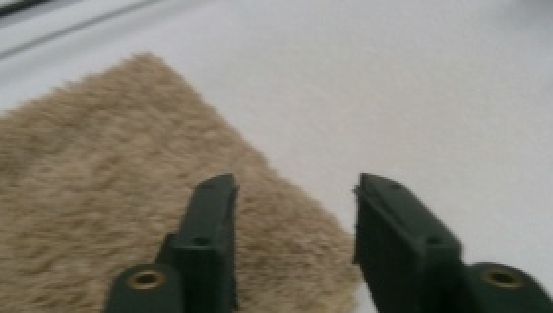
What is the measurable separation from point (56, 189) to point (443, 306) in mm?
119

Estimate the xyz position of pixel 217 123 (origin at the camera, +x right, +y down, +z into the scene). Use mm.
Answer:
(-23, -13, 167)

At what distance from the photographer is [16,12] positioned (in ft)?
0.67

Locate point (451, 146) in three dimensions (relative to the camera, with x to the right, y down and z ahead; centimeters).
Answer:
(8.3, -0.4, 21.0)

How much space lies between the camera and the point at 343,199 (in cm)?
17.8

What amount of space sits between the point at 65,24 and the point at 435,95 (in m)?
0.19

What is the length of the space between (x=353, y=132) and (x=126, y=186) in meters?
0.11

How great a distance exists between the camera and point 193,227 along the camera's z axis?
0.08 meters

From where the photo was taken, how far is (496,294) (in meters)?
0.06

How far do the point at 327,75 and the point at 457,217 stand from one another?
3.65 inches

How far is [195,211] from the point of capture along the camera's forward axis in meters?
0.09

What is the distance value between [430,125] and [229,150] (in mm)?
110

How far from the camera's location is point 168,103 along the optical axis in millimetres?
166

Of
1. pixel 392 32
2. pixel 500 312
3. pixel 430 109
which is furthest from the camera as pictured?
pixel 392 32

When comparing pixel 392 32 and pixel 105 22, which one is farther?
pixel 392 32

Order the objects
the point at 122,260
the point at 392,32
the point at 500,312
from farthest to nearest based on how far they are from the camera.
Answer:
the point at 392,32, the point at 122,260, the point at 500,312

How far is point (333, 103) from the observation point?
21.1 centimetres

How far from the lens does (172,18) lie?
0.741 ft

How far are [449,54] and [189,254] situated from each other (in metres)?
0.23

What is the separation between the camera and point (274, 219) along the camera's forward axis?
0.15 meters

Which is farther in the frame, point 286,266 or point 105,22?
point 105,22

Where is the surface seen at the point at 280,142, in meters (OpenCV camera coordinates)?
(0.001, -0.006, 0.189)
